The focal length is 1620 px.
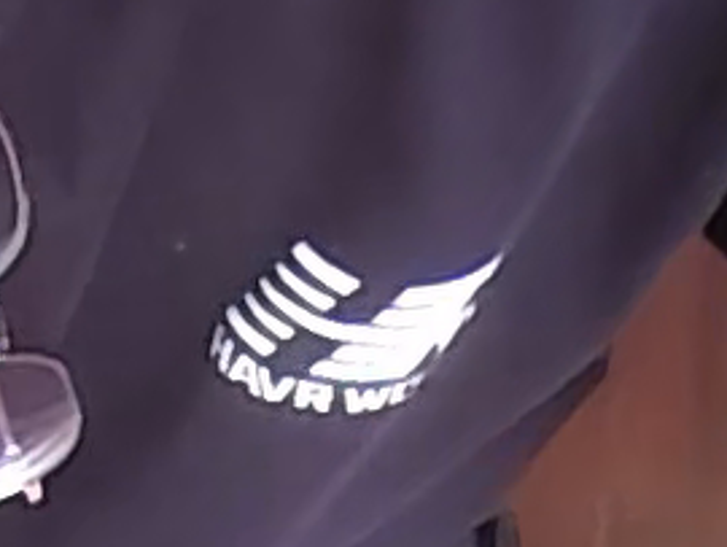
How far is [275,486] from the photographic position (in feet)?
1.075

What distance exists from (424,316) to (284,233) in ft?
0.096

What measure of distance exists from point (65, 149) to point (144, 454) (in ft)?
0.294

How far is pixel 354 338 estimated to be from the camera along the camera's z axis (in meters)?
0.290

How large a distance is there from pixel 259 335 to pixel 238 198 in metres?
0.027

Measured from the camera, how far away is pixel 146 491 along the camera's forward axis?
13.17 inches

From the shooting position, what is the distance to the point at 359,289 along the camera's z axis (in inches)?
11.19

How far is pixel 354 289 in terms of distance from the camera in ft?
0.932

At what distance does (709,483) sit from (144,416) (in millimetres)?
1489

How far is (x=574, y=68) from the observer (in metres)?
0.262

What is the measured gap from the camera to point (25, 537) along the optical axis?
35.6 cm

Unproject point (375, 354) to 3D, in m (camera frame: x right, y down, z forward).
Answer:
(0.002, 0.015, 0.292)

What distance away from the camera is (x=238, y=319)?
0.306 meters

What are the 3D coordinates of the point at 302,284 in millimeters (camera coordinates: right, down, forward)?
(-11, 2, 290)

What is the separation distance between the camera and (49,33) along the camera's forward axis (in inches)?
9.82

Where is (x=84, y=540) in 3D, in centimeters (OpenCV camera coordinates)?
(-6.1, 5.8, 34.9)
